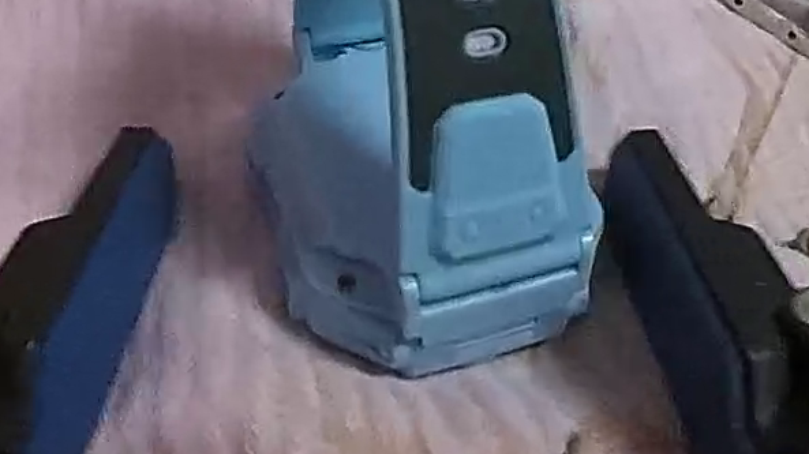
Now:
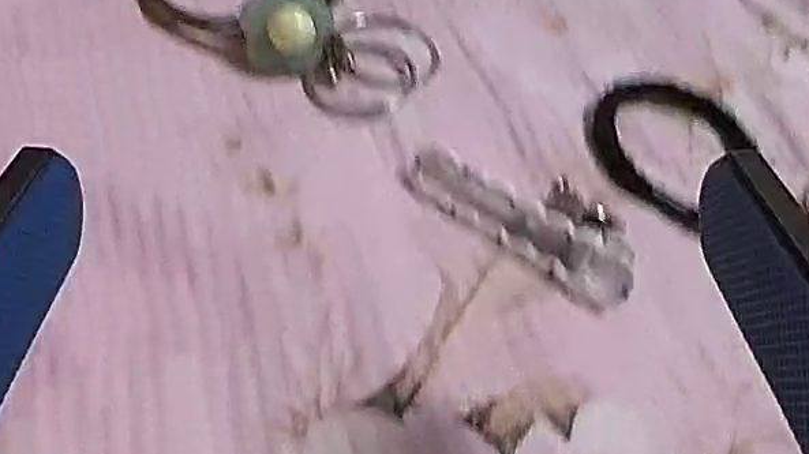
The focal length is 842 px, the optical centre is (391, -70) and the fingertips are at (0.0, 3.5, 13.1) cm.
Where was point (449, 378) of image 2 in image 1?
[765, 198]
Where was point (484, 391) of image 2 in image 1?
[806, 214]
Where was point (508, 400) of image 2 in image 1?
out of view
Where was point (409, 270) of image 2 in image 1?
[707, 73]
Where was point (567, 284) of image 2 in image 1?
out of view
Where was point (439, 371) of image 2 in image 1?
[754, 191]
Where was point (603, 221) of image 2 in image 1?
out of view
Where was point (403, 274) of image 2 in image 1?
[700, 78]
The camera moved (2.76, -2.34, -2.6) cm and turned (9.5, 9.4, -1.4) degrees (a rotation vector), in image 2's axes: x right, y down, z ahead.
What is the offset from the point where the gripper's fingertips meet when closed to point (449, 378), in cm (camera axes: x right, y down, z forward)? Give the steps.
Same point in image 1: (765, 198)
Lens distortion: too large to triangulate
Estimated depth ~ 14.1 cm
Right of the camera ~ 1.1 cm
Down from the camera ~ 8.4 cm
Offset = (right, down, depth) - fingertips = (1.1, 8.4, 14.1) - (0.0, 3.5, 13.1) = (1.1, 4.9, 1.0) cm
Between the fingers? no
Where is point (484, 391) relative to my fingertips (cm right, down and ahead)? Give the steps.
Same point in image 1: (806, 214)
Lens distortion: too large to triangulate
Estimated depth ~ 13.9 cm
Right of the camera ~ 1.7 cm
Down from the camera ~ 8.6 cm
Offset = (right, down, depth) - fingertips = (1.7, 8.6, 13.9) - (0.0, 3.5, 13.1) = (1.7, 5.1, 0.8) cm
Between the fingers? no
